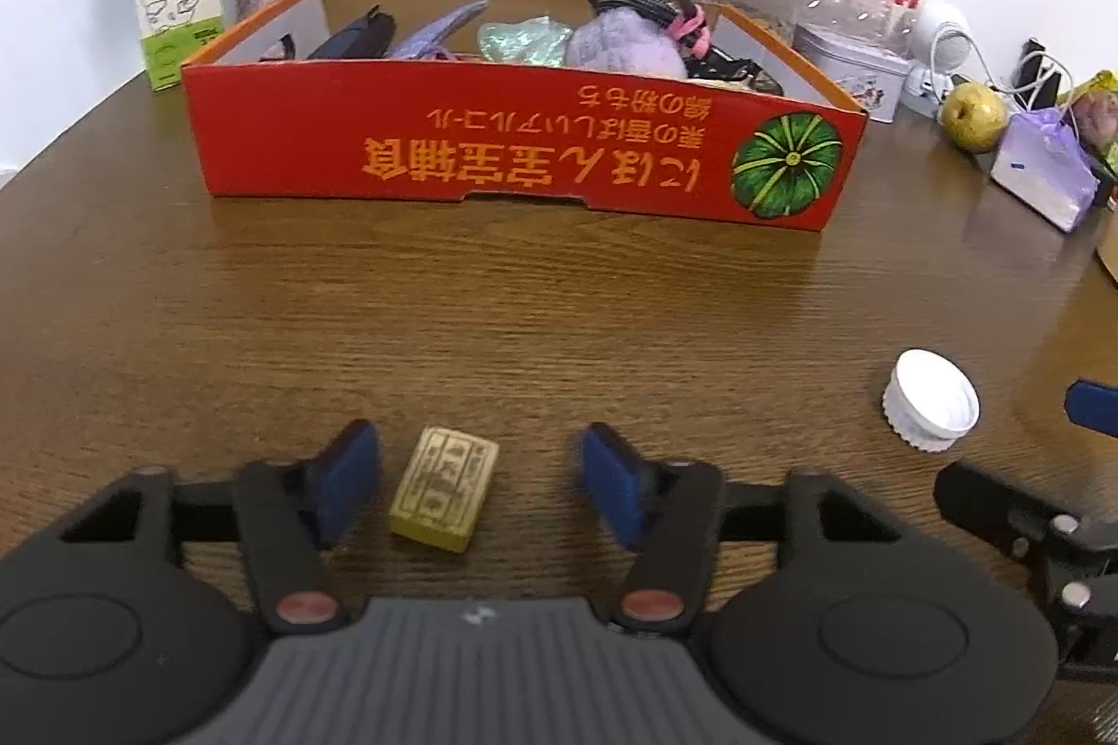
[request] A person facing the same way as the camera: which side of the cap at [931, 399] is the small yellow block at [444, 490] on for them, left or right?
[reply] Left.
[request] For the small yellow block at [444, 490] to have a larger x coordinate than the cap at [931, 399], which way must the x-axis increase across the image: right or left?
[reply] Left.
